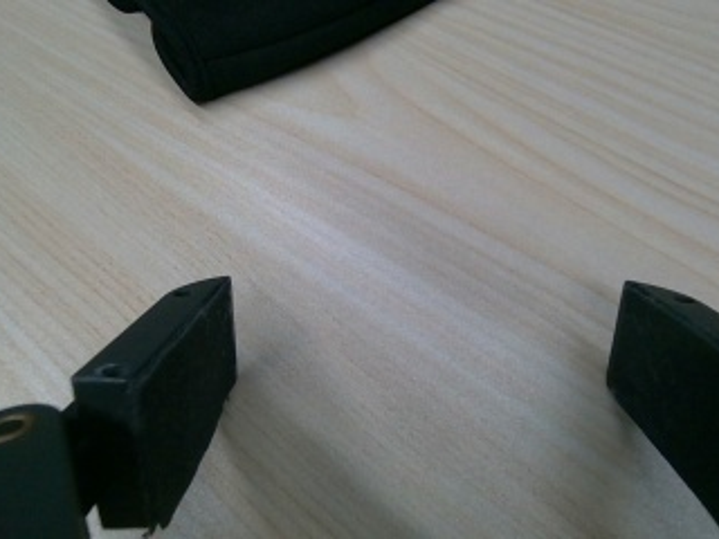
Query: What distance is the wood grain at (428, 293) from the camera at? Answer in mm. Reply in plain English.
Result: Along the camera's viewing axis, the wood grain at (428, 293) is 115 mm out.
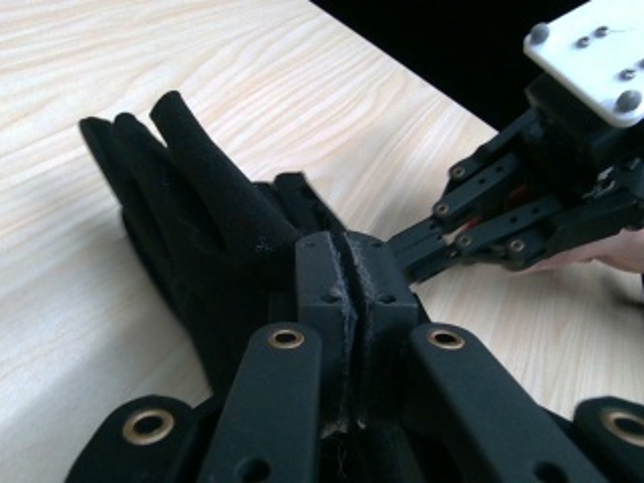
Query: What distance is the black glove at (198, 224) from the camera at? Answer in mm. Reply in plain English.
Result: Along the camera's viewing axis, the black glove at (198, 224) is 144 mm out.
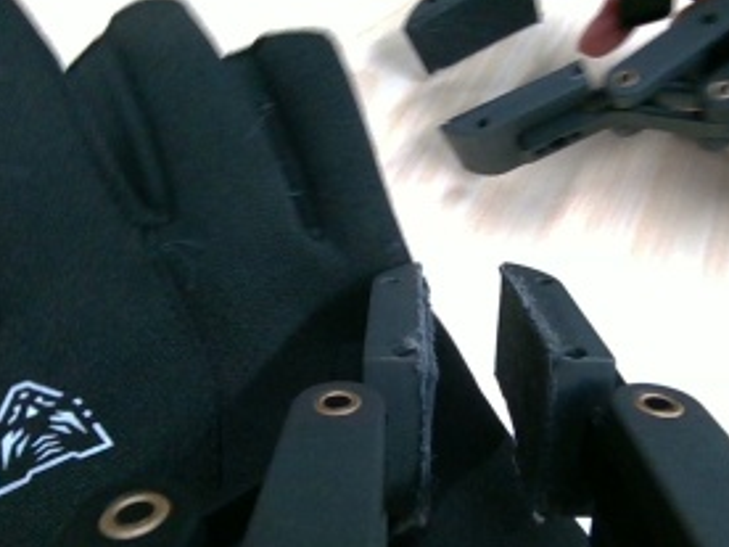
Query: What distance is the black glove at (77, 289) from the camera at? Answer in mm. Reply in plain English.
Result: Along the camera's viewing axis, the black glove at (77, 289) is 106 mm out.
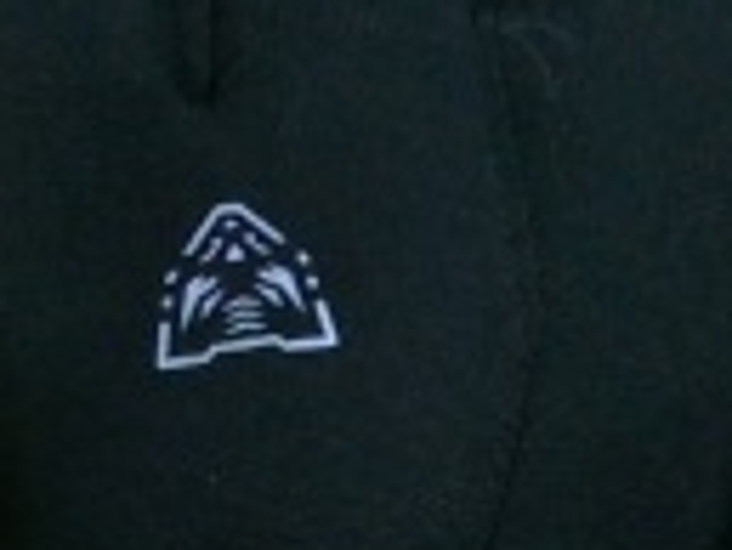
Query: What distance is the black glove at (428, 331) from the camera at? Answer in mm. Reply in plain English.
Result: Along the camera's viewing axis, the black glove at (428, 331) is 106 mm out.
